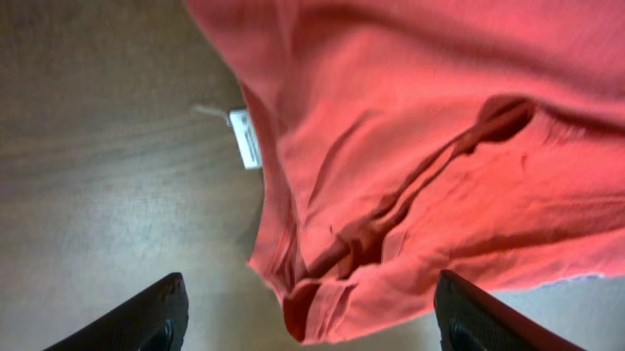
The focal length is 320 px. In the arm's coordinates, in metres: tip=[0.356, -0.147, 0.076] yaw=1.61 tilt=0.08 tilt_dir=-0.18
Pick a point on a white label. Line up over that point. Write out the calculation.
White label: pixel (239, 115)
Spot straight below the gripper: (315, 179)
Offset right in the picture ≈ -0.037 m
Offset up in the picture ≈ 0.023 m
Picture right, in the arm's axes = (cos(yaw), sin(yaw)) = (cos(1.61), sin(1.61)) = (-0.039, 0.999)
Picture up, in the arm's axes = (-sin(yaw), cos(yaw)) = (-0.999, -0.039)
Move = offset right * picture right + offset up * picture up = -0.037 * (-0.039, 0.999) + 0.023 * (-0.999, -0.039) = (-0.022, -0.038) m
Goal = tip + move = (0.356, -0.147) + (-0.022, -0.038) = (0.334, -0.185) m
Distance to move = sqrt((-0.022)^2 + (-0.038)^2) = 0.044 m
Lined up to begin with (within 0.02 m)? 0.044 >= 0.02, so no
